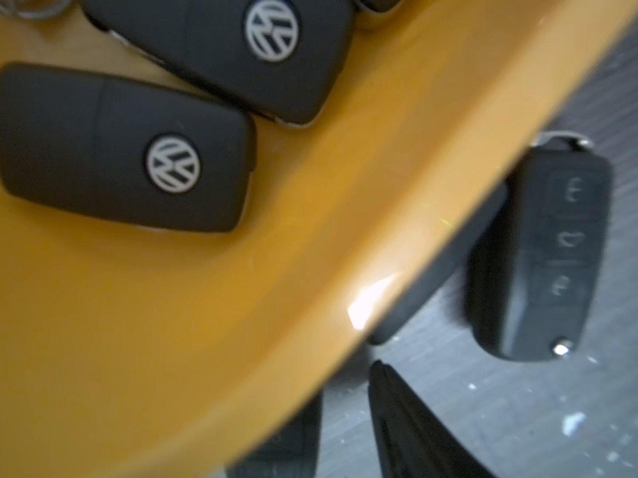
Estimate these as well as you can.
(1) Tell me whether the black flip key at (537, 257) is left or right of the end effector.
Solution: right
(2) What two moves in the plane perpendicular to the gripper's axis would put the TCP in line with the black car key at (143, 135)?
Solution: left 3.3 centimetres; up 7.9 centimetres
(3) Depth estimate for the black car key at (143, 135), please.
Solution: 6.2 centimetres
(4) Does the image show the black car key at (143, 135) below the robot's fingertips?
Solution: no
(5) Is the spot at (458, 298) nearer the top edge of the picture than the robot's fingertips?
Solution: yes
